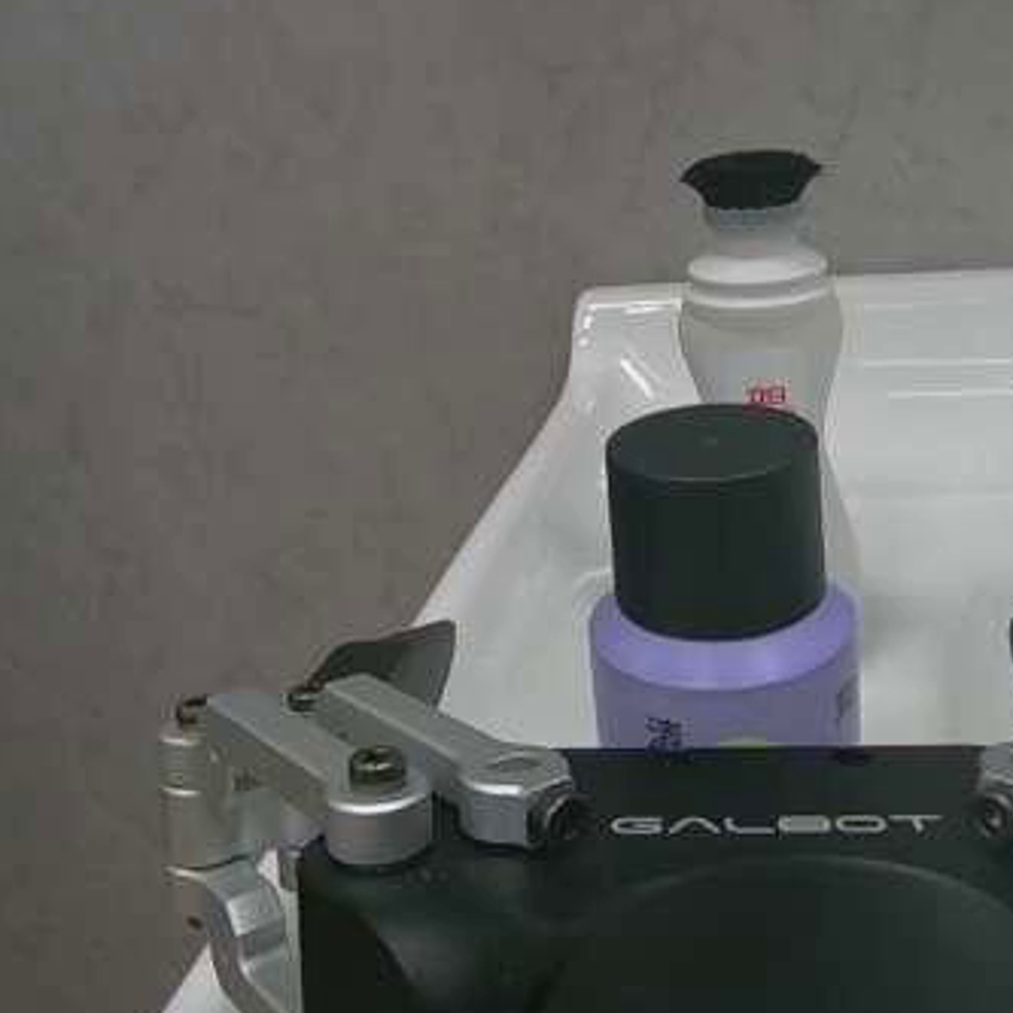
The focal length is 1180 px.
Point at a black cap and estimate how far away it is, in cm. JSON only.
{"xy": [719, 594], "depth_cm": 16.4}
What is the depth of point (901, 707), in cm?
30.6
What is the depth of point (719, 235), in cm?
29.3
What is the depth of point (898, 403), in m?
0.456
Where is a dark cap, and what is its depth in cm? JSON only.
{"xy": [752, 181], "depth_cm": 28.7}
